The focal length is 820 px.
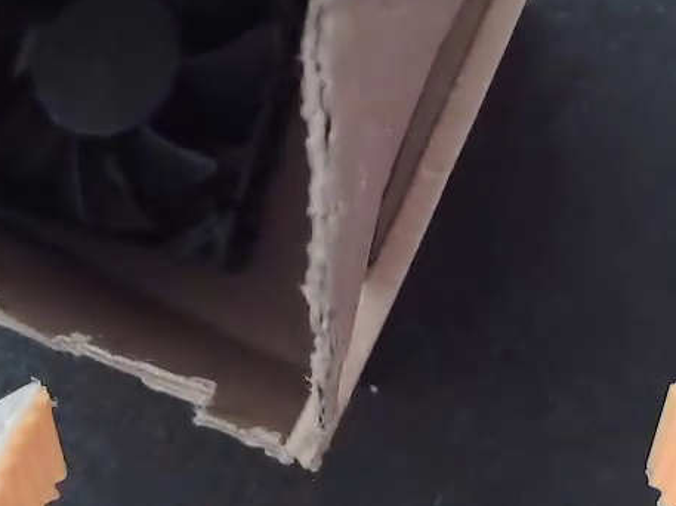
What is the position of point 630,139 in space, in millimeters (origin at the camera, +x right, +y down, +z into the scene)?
(84, -33, 220)

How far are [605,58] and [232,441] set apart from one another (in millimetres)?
155

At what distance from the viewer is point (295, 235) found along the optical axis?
0.227 metres

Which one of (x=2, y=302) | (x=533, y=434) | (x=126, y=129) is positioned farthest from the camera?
(x=533, y=434)

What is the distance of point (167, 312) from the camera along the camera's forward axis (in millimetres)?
220

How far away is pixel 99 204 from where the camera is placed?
0.212m

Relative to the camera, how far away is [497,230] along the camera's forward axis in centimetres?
22.3

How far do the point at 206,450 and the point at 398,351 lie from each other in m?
0.062

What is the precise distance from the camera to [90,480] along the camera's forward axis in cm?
23.1

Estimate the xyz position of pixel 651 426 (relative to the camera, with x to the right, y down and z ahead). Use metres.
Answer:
(0.091, 0.050, 0.218)

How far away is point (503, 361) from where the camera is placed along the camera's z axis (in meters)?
0.222

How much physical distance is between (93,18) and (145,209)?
0.055 meters

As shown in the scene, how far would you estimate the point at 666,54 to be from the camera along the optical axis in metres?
0.220

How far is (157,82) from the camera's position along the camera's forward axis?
19.9 centimetres

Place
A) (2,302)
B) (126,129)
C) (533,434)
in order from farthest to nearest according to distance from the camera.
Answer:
(533,434) > (126,129) > (2,302)

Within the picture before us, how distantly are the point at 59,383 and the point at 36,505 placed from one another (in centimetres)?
12.3

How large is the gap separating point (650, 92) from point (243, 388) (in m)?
0.145

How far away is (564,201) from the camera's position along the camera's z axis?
0.222m

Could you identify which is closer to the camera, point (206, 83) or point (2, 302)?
point (2, 302)

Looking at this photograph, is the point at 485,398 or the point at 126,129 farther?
the point at 485,398

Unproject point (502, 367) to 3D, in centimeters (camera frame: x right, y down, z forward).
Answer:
(4.6, 3.2, 22.2)

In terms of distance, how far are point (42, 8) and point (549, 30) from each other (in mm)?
147

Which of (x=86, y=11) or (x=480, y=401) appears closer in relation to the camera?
(x=86, y=11)
